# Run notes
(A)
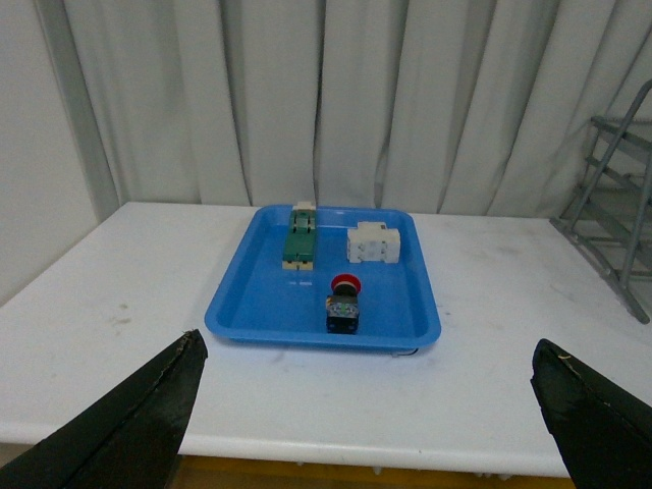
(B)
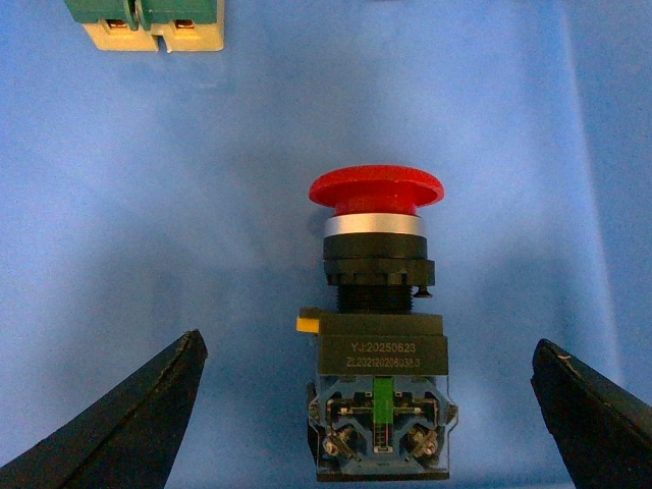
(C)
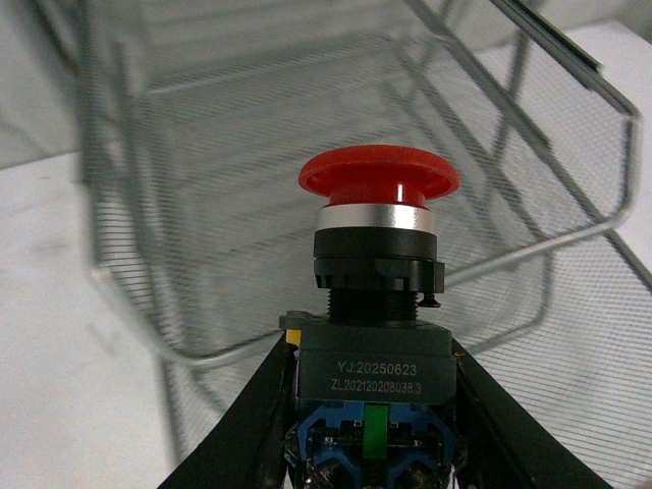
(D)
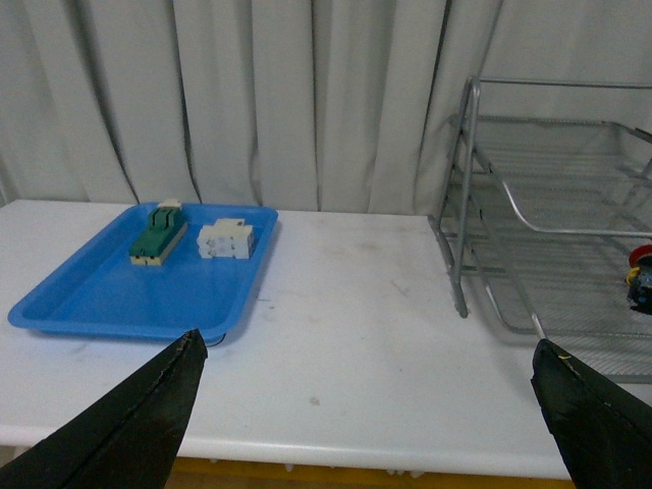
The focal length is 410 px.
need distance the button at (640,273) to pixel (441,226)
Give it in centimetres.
34.1 centimetres
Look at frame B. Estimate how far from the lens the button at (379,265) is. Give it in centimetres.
10.4 centimetres
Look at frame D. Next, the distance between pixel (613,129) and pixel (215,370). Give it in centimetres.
67.0 centimetres
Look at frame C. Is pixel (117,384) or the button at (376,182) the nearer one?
the button at (376,182)
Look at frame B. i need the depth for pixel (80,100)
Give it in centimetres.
13.7 centimetres
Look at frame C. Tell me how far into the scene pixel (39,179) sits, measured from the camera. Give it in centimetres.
40.6 centimetres
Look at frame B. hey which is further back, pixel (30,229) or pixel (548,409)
pixel (30,229)
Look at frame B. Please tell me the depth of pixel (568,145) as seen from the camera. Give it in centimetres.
14.6 centimetres
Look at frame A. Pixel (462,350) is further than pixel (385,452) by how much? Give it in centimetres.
10.5 centimetres
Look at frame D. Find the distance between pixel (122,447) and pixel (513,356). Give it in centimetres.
46.7 centimetres
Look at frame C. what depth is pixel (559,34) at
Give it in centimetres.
22.6 centimetres
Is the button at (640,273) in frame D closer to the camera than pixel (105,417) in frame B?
no
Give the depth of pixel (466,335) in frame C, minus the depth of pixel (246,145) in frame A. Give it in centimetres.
-40.1 centimetres
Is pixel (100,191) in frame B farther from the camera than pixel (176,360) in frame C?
no
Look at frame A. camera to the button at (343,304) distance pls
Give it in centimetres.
47.8 centimetres
